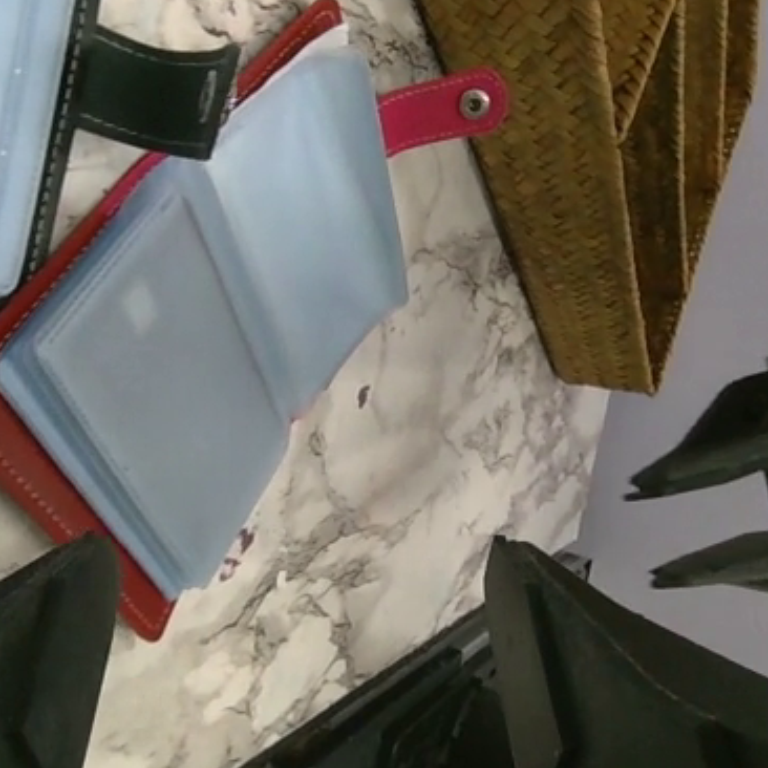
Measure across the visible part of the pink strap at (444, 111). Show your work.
True size ≈ 1.8 cm
Edges: (437, 80), (451, 137)
Size in the image = √((451 − 437)² + (137 − 80)²) = 59 px
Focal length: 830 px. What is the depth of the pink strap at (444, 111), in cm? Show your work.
Distance from the camera = focal length × true size ÷ size in the image = 830 × 1.8 ÷ 59 = 25.3 cm
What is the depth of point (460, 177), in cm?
34.5
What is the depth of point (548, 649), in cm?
10.7
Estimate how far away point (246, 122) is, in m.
0.205
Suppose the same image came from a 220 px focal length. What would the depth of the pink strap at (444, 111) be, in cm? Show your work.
Distance from the camera = focal length × true size ÷ size in the image = 220 × 1.8 ÷ 59 = 6.7 cm
